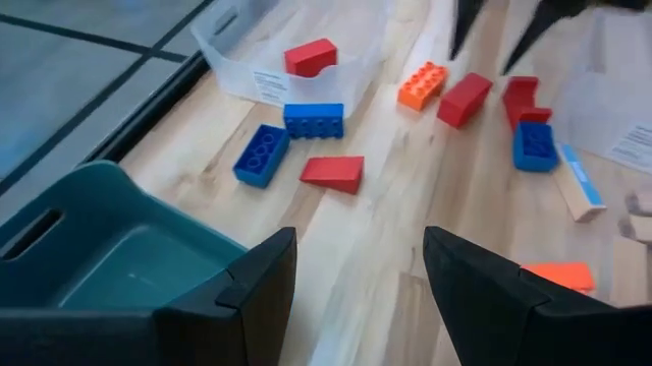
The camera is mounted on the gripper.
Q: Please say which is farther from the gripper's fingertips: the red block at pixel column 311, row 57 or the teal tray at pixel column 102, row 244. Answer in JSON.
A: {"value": "red block"}
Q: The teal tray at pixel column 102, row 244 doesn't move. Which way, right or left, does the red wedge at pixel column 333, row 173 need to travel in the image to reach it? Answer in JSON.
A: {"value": "left"}
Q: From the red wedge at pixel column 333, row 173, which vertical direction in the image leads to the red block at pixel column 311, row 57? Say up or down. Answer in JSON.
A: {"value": "up"}
